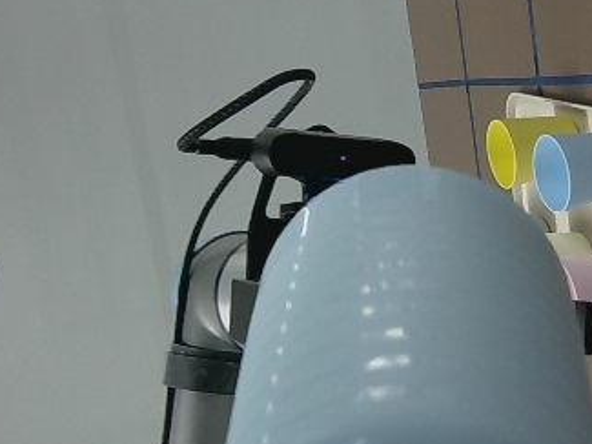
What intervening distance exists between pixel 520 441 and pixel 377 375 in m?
0.02

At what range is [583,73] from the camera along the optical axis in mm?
872

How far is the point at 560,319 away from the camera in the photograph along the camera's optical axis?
0.13 m

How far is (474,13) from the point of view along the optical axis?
3.733 feet

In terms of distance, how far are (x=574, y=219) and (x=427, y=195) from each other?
0.84 meters

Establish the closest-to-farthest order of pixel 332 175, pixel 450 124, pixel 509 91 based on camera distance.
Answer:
pixel 332 175 < pixel 509 91 < pixel 450 124

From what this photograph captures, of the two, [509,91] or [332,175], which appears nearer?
[332,175]

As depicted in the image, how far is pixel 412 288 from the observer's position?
0.423 feet

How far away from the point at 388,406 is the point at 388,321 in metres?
0.02

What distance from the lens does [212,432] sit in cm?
50.1

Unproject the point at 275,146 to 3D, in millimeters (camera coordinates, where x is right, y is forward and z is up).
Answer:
(-10, 443, 39)

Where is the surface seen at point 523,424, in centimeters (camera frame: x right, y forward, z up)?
(2.9, 10.7, -2.6)

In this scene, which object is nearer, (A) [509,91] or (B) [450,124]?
(A) [509,91]

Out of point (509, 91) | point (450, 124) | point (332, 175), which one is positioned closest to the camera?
point (332, 175)

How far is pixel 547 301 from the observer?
13.5 cm

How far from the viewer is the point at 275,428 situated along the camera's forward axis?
0.381 feet

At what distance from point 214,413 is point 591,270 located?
45.9cm

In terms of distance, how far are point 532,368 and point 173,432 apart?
0.42 metres

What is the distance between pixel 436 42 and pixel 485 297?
1238mm

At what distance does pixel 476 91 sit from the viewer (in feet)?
3.89

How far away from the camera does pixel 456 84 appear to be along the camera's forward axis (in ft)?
4.14

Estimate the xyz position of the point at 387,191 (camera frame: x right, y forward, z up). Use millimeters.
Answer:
(17, 159, 6)
